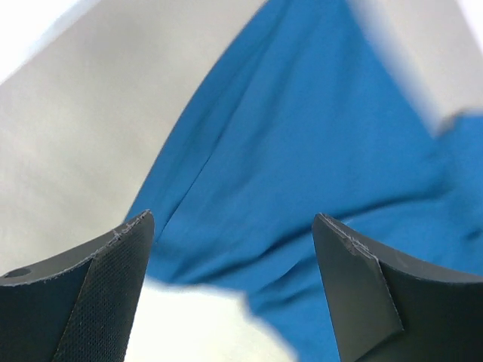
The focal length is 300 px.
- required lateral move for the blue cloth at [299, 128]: Right
